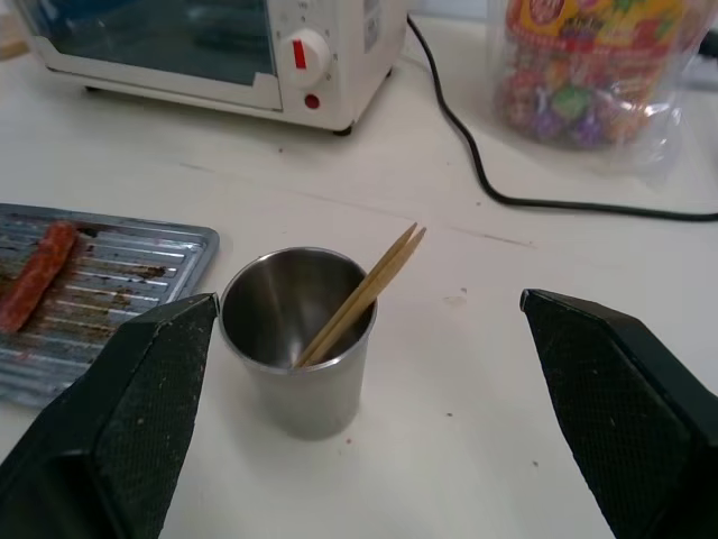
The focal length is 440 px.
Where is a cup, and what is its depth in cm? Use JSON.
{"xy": [283, 298], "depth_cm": 21.3}
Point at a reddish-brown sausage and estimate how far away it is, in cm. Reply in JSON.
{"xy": [46, 263], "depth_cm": 28.6}
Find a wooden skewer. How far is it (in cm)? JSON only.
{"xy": [395, 264], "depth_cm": 18.3}
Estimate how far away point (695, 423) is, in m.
0.057
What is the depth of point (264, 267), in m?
0.201
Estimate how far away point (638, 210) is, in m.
0.334
